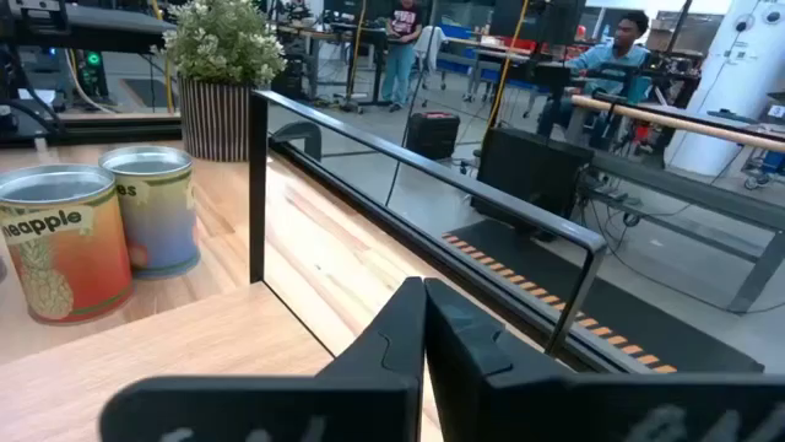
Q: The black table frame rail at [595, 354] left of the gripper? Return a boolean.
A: false
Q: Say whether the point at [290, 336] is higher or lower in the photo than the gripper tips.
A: In the photo, the point at [290, 336] appears lower than the gripper tips.
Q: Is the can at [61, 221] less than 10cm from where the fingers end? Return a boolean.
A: false
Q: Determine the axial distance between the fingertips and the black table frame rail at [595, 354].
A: Around 184mm forward.
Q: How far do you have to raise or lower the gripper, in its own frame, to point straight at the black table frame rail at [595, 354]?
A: Go 170mm down.
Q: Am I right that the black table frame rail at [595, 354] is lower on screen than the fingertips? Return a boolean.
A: True.
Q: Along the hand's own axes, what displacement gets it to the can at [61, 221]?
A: It's 214mm left, 29mm down and 133mm forward in the gripper's frame.
